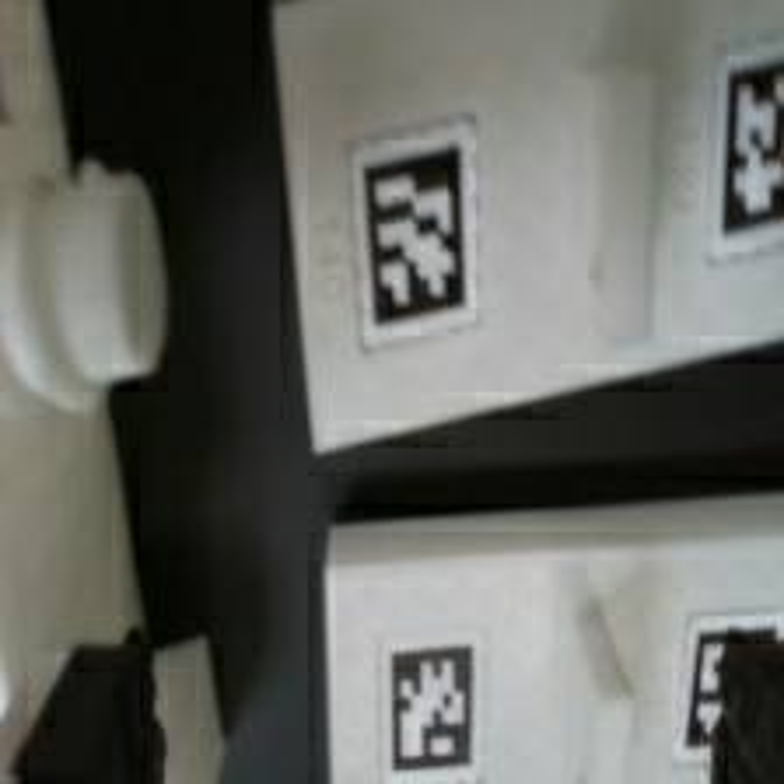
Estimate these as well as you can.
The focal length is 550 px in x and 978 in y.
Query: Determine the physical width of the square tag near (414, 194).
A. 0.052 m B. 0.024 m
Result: B. 0.024 m
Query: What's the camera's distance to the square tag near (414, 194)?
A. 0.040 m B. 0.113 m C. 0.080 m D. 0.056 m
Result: B. 0.113 m
